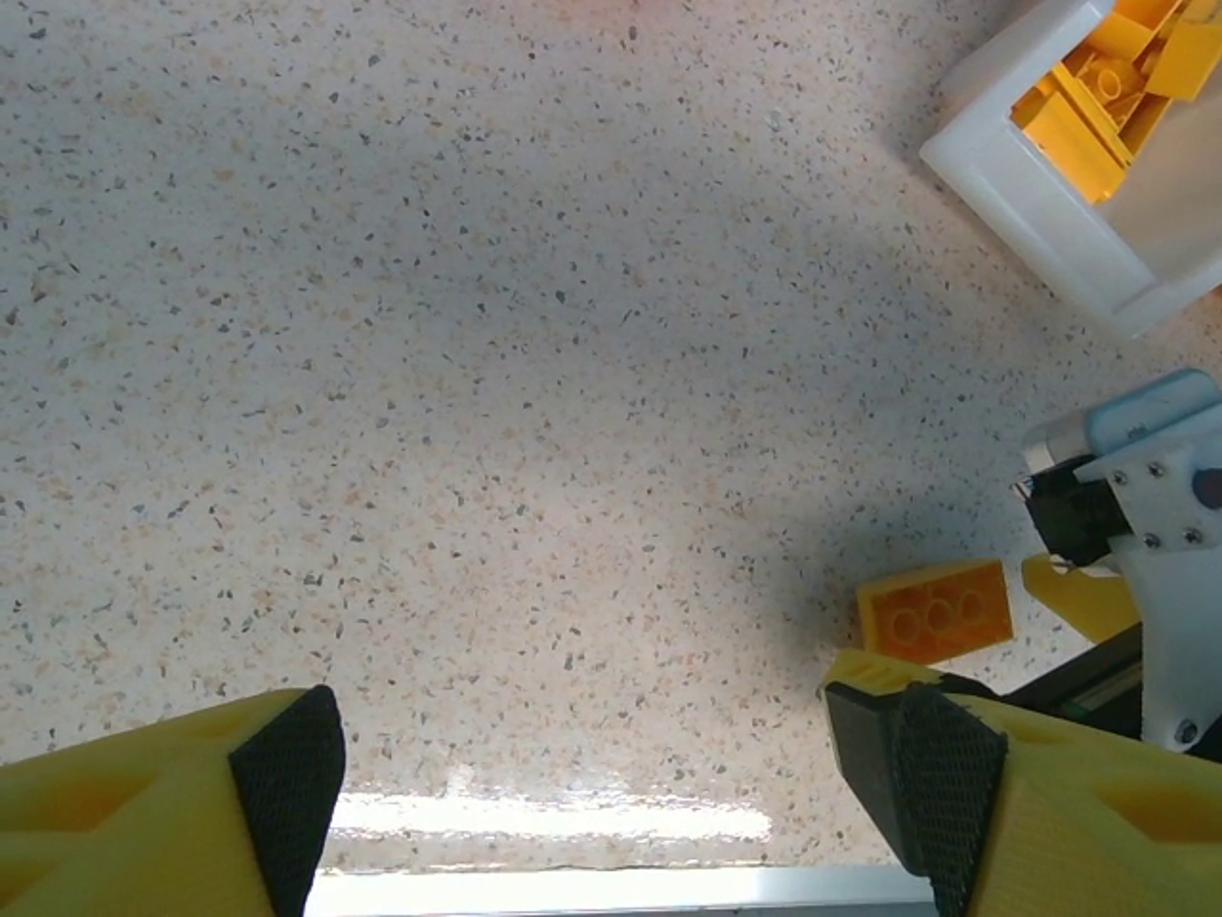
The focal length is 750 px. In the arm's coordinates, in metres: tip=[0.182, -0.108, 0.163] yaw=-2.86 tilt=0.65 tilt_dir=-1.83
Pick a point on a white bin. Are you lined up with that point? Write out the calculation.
White bin: pixel (1131, 258)
Going straight down, the gripper lands at: (447, 600)
Gap right in the picture ≈ 0.254 m
Gap up in the picture ≈ 0.127 m
Picture right, in the arm's axes = (cos(yaw), sin(yaw)) = (cos(-2.86), sin(-2.86)) = (-0.961, -0.278)
Picture up, in the arm's axes = (-sin(yaw), cos(yaw)) = (0.278, -0.961)
Move = gap right × picture right + gap up × picture up = 0.254 × (-0.961, -0.278) + 0.127 × (0.278, -0.961) = (-0.209, -0.193) m
Target = tip + move = (0.182, -0.108) + (-0.209, -0.193) = (-0.027, -0.301) m
Distance to move = √((-0.209)² + (-0.193)²) = 0.284 m
Lined up (within 0.02 m)? 0.284 ≥ 0.02, so no
